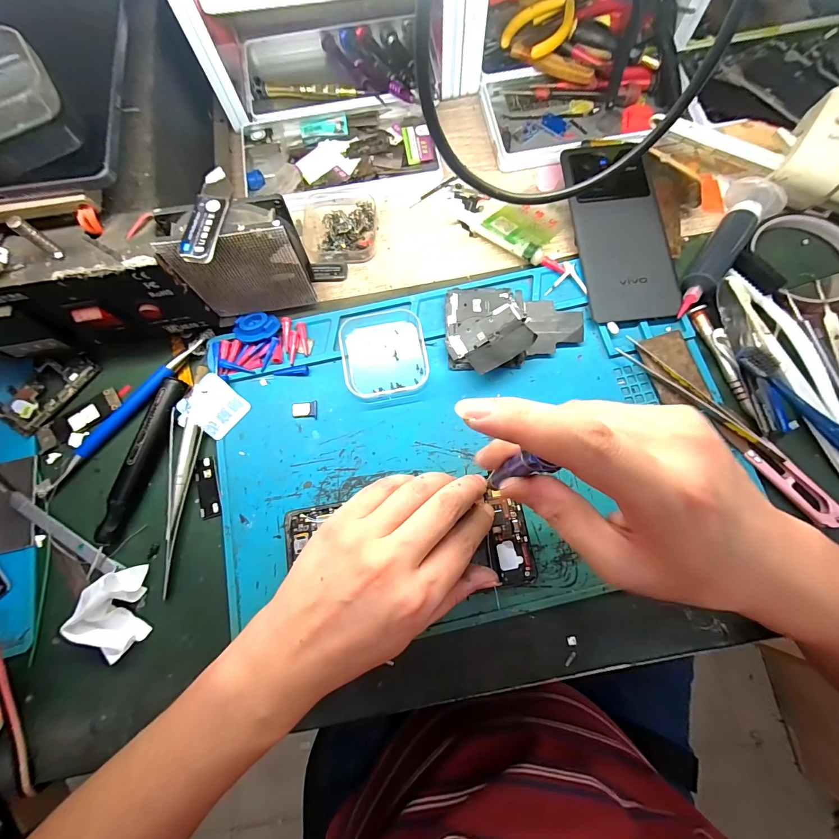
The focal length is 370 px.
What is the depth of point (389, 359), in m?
0.278
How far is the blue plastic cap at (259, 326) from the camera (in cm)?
29.0
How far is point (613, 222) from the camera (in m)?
0.298
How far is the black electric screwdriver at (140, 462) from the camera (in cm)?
26.7
